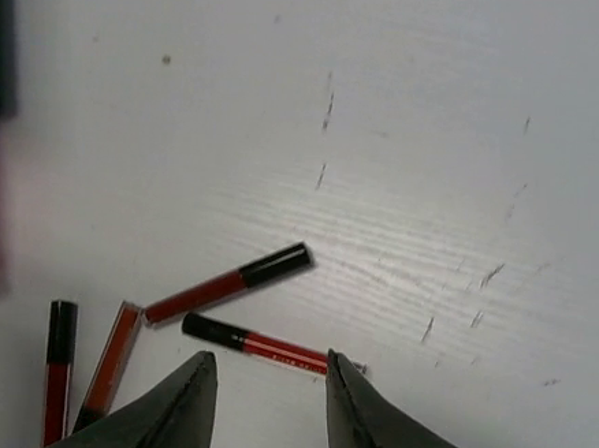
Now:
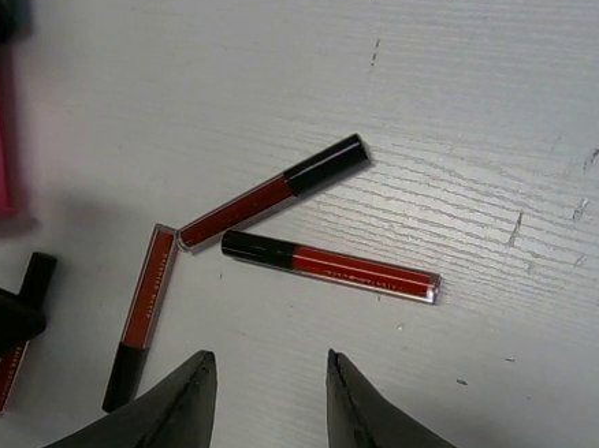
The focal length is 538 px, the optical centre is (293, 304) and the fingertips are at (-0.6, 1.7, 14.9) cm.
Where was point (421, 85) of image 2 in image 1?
[358, 205]
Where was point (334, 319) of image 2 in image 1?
[277, 396]
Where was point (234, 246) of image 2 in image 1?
[192, 327]
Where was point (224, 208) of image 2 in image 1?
[187, 292]
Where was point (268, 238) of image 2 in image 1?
[223, 322]
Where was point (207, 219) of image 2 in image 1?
[170, 300]
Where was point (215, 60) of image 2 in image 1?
[185, 162]
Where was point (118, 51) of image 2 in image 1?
[97, 141]
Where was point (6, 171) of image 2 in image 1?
out of view
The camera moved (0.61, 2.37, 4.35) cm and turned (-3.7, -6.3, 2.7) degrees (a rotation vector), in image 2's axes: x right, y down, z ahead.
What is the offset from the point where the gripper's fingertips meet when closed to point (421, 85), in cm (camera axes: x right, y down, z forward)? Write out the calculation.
Same point in image 1: (358, 205)
Lens distortion: small
Without the rotation = (358, 205) rotated by (3.7, 6.3, -2.7) degrees = (415, 162)
Disparity in y = 162 - 85 = 77 px
Pixels from centre = 162 - 304 = -142 px
Depth = (focal length * move down - pixels from centre * move ahead) / disparity = (538 * 2.37 - (-142) * 4.35) / 77 = (1275.06 - (-617.7)) / 77 = 1892.76 / 77 = 24.6 cm
Right of the camera ~ 6.0 cm
Down from the camera ~ -10.2 cm
From the fingertips = (right, down, depth) - fingertips = (6.0, -10.2, 24.6) - (-0.6, 1.7, 14.9) = (6.6, -11.9, 9.7) cm
Between the fingers? no
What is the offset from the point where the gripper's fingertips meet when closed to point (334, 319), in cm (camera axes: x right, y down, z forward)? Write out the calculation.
Same point in image 1: (277, 396)
Lens distortion: small
Without the rotation = (277, 396) rotated by (3.7, 6.3, -2.7) degrees = (340, 360)
Disparity in y = 360 - 319 = 41 px
Pixels from centre = 360 - 304 = 56 px
Depth = (focal length * move down - pixels from centre * move ahead) / disparity = (538 * 2.37 - 56 * 4.35) / 41 = (1275.06 - 243.6) / 41 = 1031.46 / 41 = 25.2 cm
Right of the camera = (x - centre x) * depth / focal length = (334 - 293) * 25.2 / 538 = 1.9 cm
Down from the camera = (y - centre y) * depth / focal length = (319 - 304) * 25.2 / 538 = 0.7 cm
From the fingertips = (right, down, depth) - fingertips = (1.9, 0.7, 25.2) - (-0.6, 1.7, 14.9) = (2.5, -1.0, 10.3) cm
Between the fingers? no
